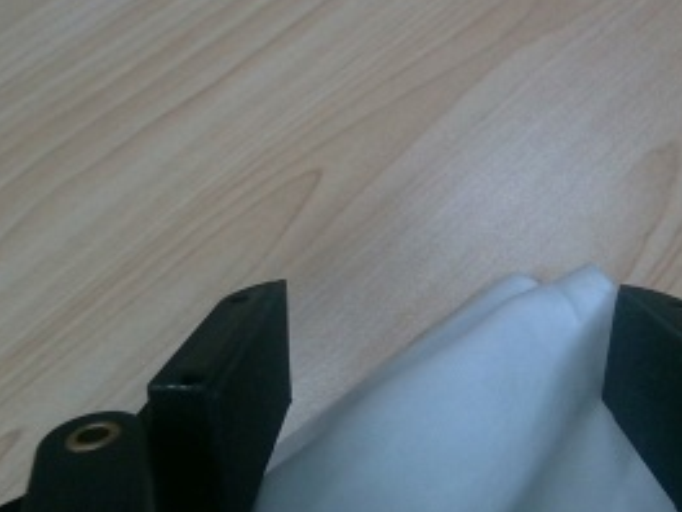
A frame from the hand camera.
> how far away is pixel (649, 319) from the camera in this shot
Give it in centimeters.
Roughly 8.0cm from the viewpoint.
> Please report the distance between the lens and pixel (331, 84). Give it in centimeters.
It's roughly 16.8cm from the lens.
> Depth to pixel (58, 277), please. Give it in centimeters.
15.9cm.
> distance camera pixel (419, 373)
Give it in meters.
Looks like 0.102m.
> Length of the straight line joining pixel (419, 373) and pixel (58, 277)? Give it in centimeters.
Approximately 10.8cm.
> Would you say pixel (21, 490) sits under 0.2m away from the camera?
yes
